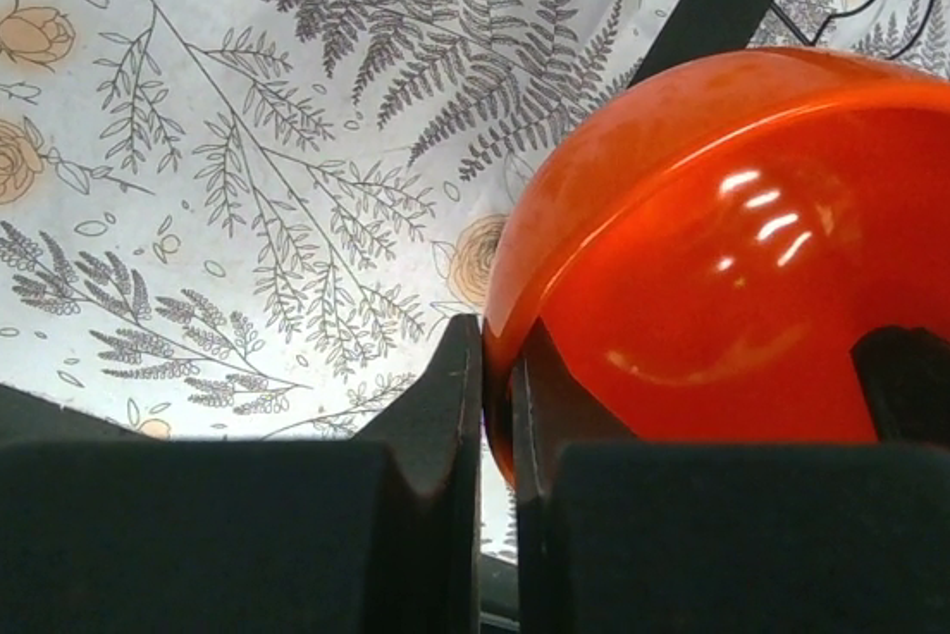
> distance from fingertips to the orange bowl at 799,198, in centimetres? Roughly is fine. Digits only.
7
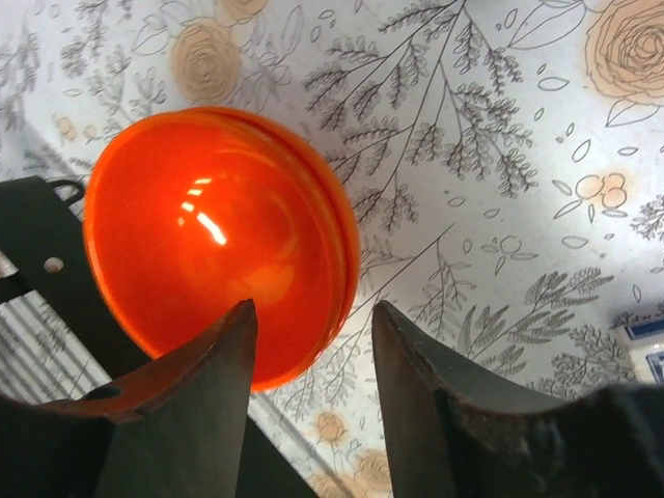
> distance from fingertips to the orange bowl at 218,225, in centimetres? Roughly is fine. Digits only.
7
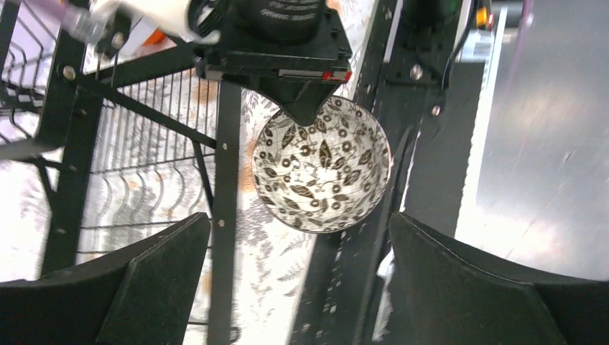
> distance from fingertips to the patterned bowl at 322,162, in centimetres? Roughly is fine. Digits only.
16
